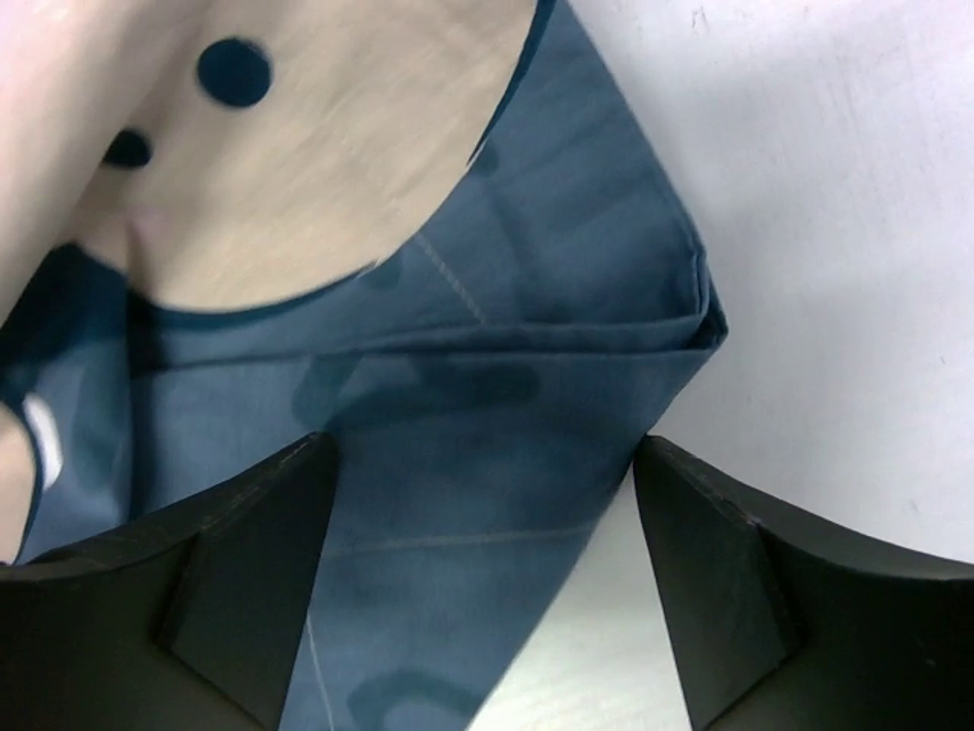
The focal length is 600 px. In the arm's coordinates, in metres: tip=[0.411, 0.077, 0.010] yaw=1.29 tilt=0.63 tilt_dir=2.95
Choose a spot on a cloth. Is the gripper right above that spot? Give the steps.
Cloth: at (489, 372)
Going straight down, the gripper lands at: (482, 447)
Gap right in the picture ≈ 0.002 m
Gap up in the picture ≈ 0.020 m
Picture right, in the arm's axes = (cos(yaw), sin(yaw)) = (cos(1.29), sin(1.29)) = (0.277, 0.961)
Picture up, in the arm's axes = (-sin(yaw), cos(yaw)) = (-0.961, 0.277)
Move = gap right · picture right + gap up · picture up = 0.002 · (0.277, 0.961) + 0.020 · (-0.961, 0.277) = (-0.019, 0.007) m
Target = tip + move = (0.411, 0.077) + (-0.019, 0.007) = (0.392, 0.084) m
Distance to move = √((-0.019)² + 0.007²) = 0.02025 m
Lined up (within 0.02 m)? 0.02025 ≥ 0.02, so no
